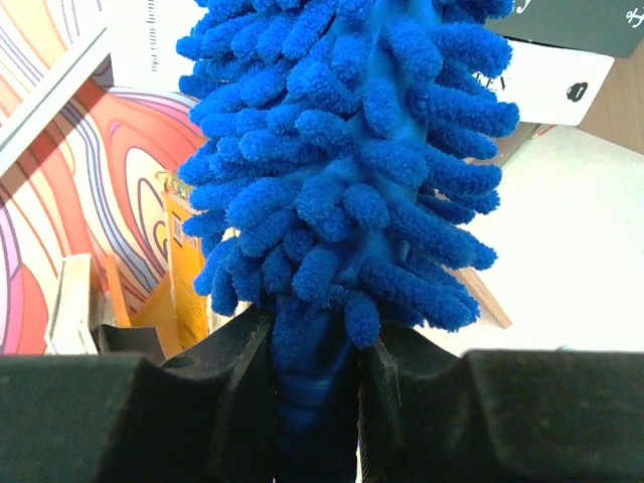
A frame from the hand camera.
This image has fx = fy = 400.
camera to point <584, 28> distance pls
(in m) A rough figure will do. Digits only.
Answer: 0.22
camera to point <27, 102> distance pls
(in m) A rough figure will do. Digits only.
Answer: 0.43
camera to point <388, 144> distance pls
(in m) A rough figure will do. Digits only.
Answer: 0.09
camera to point <367, 341> distance pls
(in m) A rough figure will do. Digits only.
Answer: 0.09
camera to point <415, 254> distance pls
(in m) A rough figure will do. Digits only.
Answer: 0.11
camera to point <142, 73> distance pls
(in m) A rough figure will do. Digits only.
Answer: 0.15
